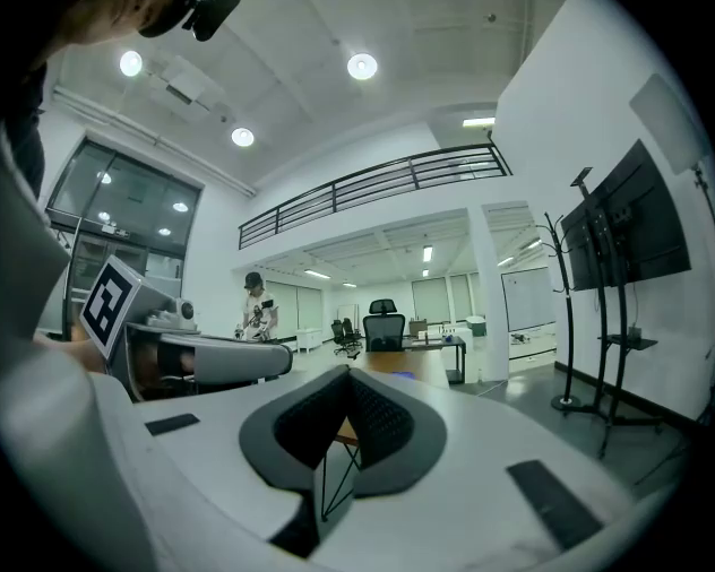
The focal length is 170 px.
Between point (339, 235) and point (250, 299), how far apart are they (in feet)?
5.34

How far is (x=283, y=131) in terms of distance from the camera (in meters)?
2.87

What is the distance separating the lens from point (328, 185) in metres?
3.01

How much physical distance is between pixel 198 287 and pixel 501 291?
5535 mm

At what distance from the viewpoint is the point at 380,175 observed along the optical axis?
8.699 feet

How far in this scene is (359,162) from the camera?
9.731 ft

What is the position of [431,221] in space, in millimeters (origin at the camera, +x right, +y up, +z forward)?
(1328, 1158, 2818)

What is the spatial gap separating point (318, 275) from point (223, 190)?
11.829 ft

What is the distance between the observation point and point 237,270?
12.903 feet

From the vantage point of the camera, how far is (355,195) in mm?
2821

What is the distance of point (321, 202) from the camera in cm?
301.3

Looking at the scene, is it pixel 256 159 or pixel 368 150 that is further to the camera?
pixel 256 159

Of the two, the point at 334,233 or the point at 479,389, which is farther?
the point at 334,233

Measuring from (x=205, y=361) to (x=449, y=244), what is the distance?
177.45 inches

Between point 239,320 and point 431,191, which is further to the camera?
point 239,320

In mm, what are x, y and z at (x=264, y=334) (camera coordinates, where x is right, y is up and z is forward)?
(-1008, -525, 1679)

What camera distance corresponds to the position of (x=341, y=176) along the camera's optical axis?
3.07m

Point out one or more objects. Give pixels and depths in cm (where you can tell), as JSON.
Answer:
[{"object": "long wooden table", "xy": [415, 366], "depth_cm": 90.2}, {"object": "black office chair", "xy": [384, 328], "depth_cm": 198.6}, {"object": "person", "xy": [258, 309], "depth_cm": 175.0}, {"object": "balcony railing", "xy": [367, 185], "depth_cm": 273.7}, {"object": "dark screen", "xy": [628, 228]}]
